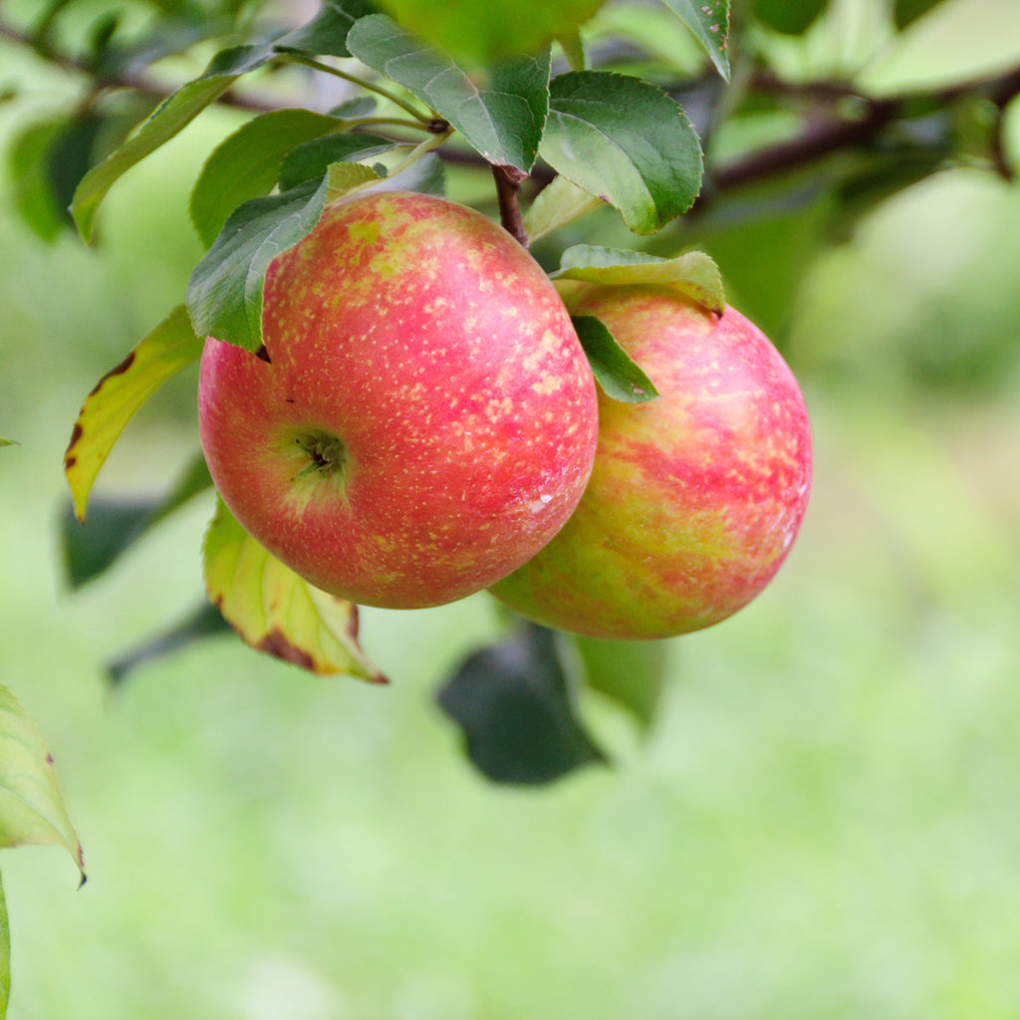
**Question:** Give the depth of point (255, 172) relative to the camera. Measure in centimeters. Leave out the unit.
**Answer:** 38.9

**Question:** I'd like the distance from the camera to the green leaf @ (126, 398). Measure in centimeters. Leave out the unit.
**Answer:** 37.3

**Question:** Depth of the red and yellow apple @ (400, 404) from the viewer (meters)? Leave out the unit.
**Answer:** 0.332

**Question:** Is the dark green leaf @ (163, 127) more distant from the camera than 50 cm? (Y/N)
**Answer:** N

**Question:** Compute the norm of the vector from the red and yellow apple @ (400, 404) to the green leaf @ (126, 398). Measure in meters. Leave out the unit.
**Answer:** 0.071

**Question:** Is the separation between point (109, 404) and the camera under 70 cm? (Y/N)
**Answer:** Y

